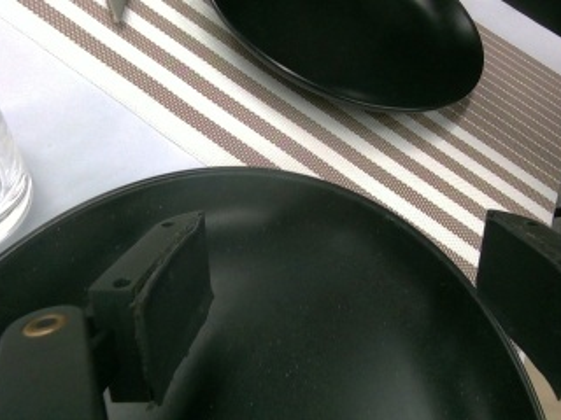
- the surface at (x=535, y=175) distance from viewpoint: 26 cm
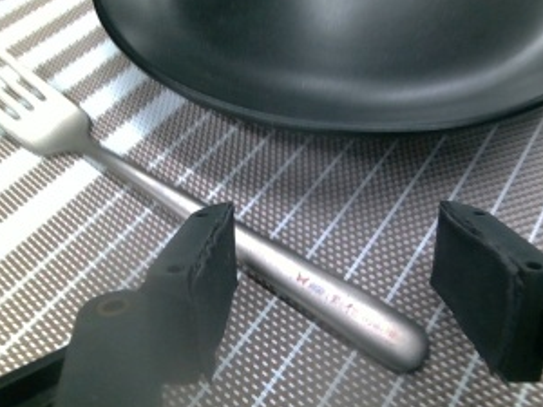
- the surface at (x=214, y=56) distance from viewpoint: 15 cm
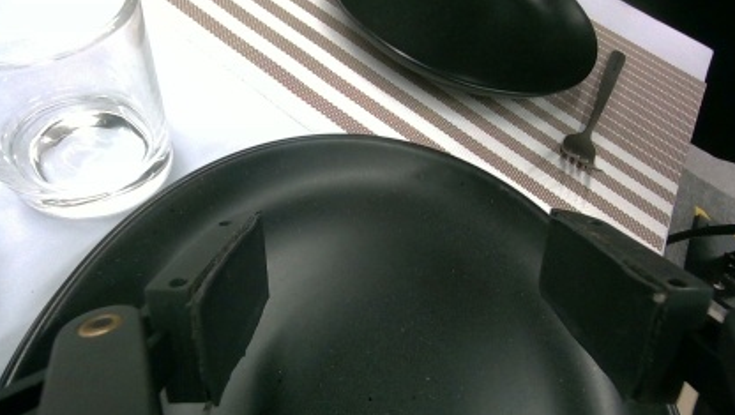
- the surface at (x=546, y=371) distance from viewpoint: 15 cm
